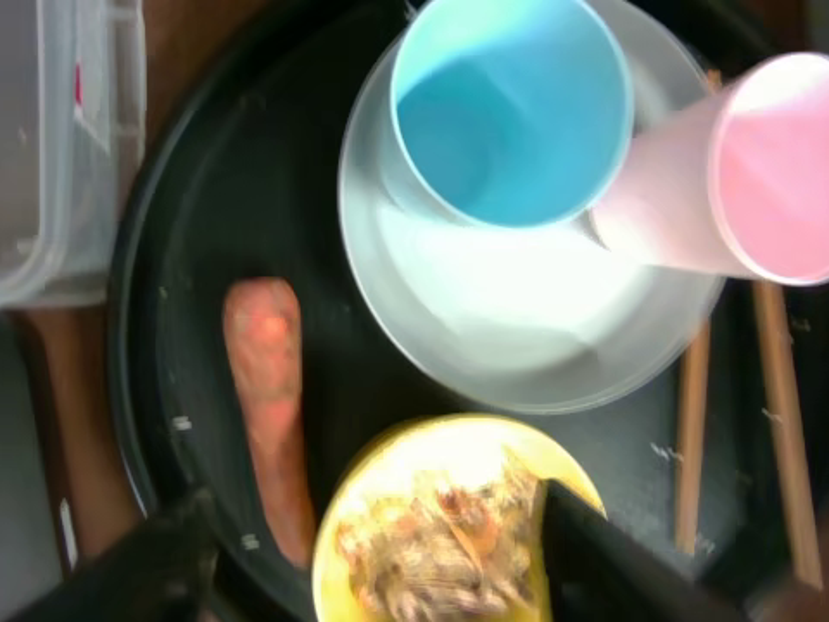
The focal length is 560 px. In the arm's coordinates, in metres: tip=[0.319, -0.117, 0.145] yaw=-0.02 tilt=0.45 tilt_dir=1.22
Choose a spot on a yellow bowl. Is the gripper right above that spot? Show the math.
Yellow bowl: pixel (458, 441)
Spot straight below the gripper: (318, 376)
Error right in the picture ≈ 0.054 m
Error up in the picture ≈ -0.022 m
Picture right, in the arm's axes = (cos(yaw), sin(yaw)) = (cos(-0.02), sin(-0.02)) = (1.000, -0.020)
Picture up, in the arm's axes = (-sin(yaw), cos(yaw)) = (0.020, 1.000)
Move = error right * picture right + error up * picture up = 0.054 * (1.000, -0.020) + (-0.022) * (0.020, 1.000) = (0.054, -0.023) m
Target = tip + move = (0.319, -0.117) + (0.054, -0.023) = (0.373, -0.140) m
Distance to move = sqrt(0.054^2 + (-0.023)^2) = 0.059 m
Lined up (within 0.02 m)? 0.059 >= 0.02, so no
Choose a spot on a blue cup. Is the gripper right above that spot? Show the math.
Blue cup: pixel (508, 88)
Spot straight below the gripper: (318, 376)
Error right in the picture ≈ 0.071 m
Error up in the picture ≈ 0.118 m
Picture right, in the arm's axes = (cos(yaw), sin(yaw)) = (cos(-0.02), sin(-0.02)) = (1.000, -0.020)
Picture up, in the arm's axes = (-sin(yaw), cos(yaw)) = (0.020, 1.000)
Move = error right * picture right + error up * picture up = 0.071 * (1.000, -0.020) + 0.118 * (0.020, 1.000) = (0.073, 0.117) m
Target = tip + move = (0.319, -0.117) + (0.073, 0.117) = (0.392, 0.000) m
Distance to move = sqrt(0.073^2 + 0.117^2) = 0.138 m
Lined up (within 0.02 m)? 0.138 >= 0.02, so no
